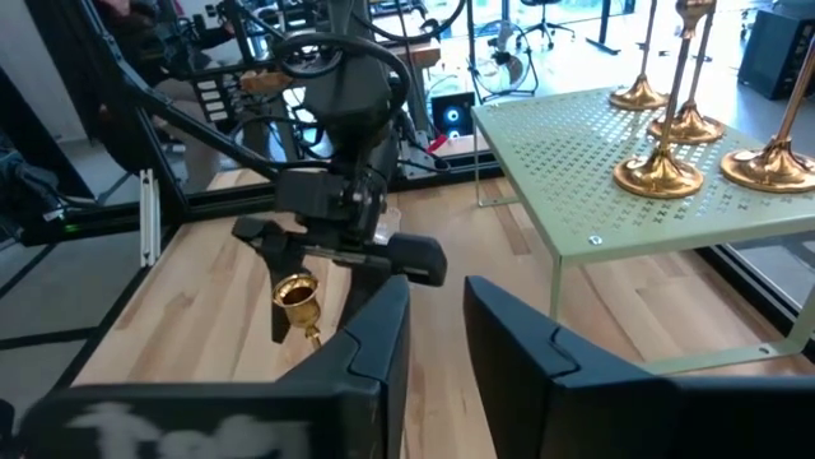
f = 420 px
**Euclidean distance, fingertips → the matt pale-green perforated metal stand at (558, 138)? Tell me briefly.**
It's 15.2 in.

**Along the approach direction, how far must the gripper still advance to reach the tall gold candlestick at (660, 177)? Tell me briefly.**
Looks like 9.1 in.

**Is the tall gold candlestick at (660, 177) on the left or right of the gripper as seen in the photo? Tell me briefly.**
For the tall gold candlestick at (660, 177), it's right.

